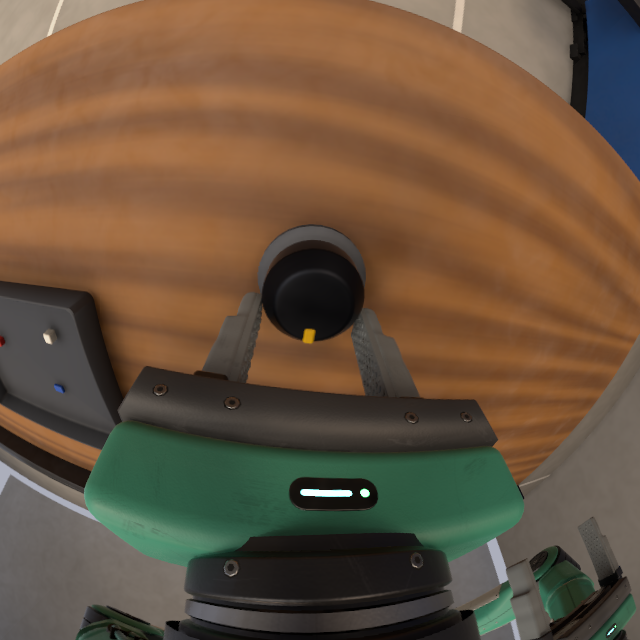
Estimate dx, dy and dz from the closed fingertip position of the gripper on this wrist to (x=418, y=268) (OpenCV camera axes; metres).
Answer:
(0.073, -0.032, 0.014)

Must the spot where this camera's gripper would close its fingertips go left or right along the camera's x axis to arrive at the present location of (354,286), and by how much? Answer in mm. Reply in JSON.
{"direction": "right", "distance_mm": 24}

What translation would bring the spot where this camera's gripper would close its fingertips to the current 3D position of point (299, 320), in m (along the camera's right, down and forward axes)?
(-0.004, 0.003, -0.020)

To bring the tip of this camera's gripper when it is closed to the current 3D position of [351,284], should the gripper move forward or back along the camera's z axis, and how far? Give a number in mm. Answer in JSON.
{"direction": "back", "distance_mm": 27}

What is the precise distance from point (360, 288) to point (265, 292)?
4.9 cm

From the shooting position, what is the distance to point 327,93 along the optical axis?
120 millimetres

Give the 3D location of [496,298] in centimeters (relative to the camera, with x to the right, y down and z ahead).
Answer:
(14.1, -1.7, 19.4)

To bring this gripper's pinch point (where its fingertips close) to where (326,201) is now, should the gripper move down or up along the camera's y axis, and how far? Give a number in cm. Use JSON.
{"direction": "up", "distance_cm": 6.6}

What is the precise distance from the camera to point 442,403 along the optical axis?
0.082 metres

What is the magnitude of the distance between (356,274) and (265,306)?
0.051 m

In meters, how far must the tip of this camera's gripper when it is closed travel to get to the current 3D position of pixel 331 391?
0.094

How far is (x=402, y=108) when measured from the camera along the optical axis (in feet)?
0.410

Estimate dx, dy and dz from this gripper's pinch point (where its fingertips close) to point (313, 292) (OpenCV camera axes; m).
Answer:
(0.003, -0.010, -0.028)

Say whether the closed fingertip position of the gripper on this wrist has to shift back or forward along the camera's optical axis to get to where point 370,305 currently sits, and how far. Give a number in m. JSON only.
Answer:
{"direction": "forward", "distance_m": 0.026}

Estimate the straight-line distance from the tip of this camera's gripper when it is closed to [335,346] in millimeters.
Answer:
52

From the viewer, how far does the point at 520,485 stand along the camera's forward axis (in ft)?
9.541

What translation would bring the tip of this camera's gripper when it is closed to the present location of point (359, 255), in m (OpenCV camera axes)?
(0.030, -0.036, 0.001)

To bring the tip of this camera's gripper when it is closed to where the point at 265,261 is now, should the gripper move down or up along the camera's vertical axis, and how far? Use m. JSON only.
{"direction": "up", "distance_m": 0.032}

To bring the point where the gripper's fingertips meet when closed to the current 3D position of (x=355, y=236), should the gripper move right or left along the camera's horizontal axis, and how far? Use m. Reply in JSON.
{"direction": "right", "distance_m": 0.028}

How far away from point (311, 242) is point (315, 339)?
52 mm
